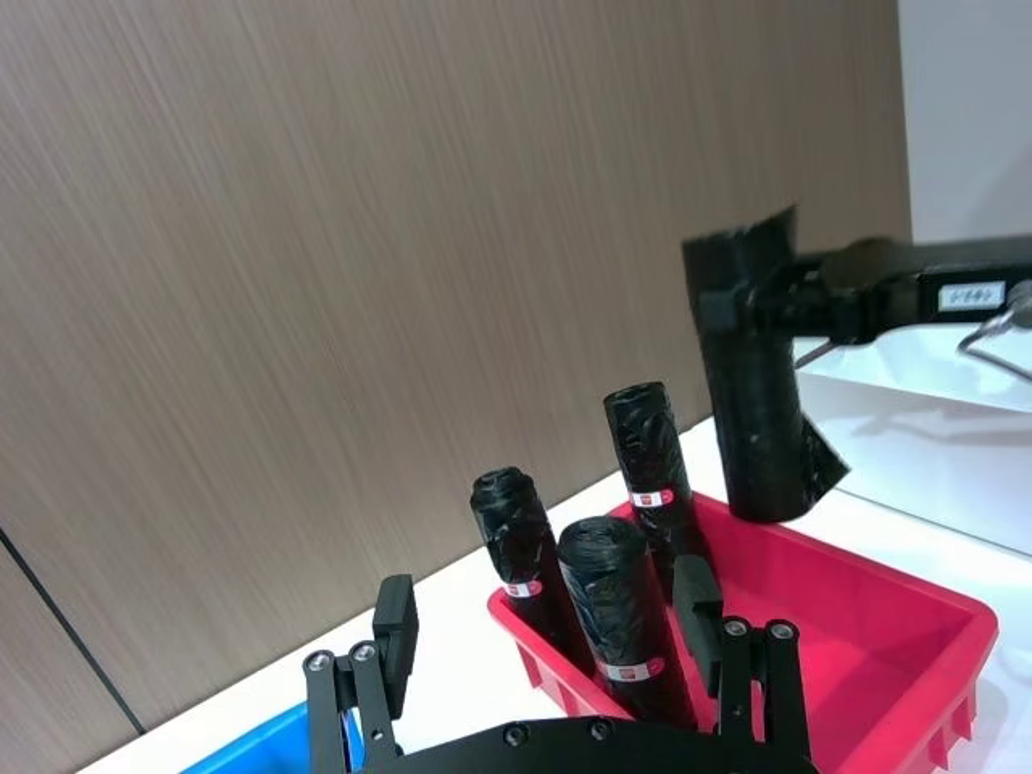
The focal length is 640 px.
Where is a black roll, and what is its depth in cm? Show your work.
Pixel: (642, 428)
Edge pixels: (631, 498), (687, 484)
Apparent size = sqrt((687 - 631)**2 + (498 - 484)**2) = 58 px
True size ~ 4.1 cm
Distance = focal length * true size / apparent size = 640 * 4.1 / 58 = 45.2 cm
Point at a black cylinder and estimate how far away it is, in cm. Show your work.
Pixel: (603, 552)
Edge pixels: (587, 638), (665, 616)
Apparent size = sqrt((665 - 587)**2 + (638 - 616)**2) = 81 px
True size ~ 3.9 cm
Distance = focal length * true size / apparent size = 640 * 3.9 / 81 = 30.8 cm
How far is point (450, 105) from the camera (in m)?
0.531
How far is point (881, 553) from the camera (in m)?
0.461
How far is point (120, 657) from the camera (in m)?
0.487
